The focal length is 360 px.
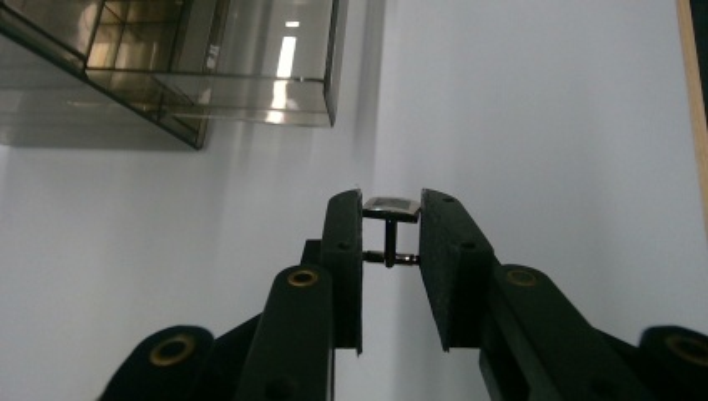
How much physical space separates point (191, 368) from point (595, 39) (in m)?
0.396

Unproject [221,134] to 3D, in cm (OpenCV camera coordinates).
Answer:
(-10.7, -5.3, 29.0)

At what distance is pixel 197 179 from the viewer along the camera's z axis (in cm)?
27.8

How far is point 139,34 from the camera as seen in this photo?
0.862 feet

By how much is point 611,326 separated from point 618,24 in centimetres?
27.0

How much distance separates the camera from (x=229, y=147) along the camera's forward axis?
0.287 m

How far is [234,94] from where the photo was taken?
244 mm

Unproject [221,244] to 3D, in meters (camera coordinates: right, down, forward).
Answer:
(-0.097, 0.032, 0.265)

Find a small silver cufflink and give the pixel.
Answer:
[393,206]

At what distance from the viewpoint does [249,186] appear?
0.278m

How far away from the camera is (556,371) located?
0.049m

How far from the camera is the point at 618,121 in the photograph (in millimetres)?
290

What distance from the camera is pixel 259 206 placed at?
0.898 ft

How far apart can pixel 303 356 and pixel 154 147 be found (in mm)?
284

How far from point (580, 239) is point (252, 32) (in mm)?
292
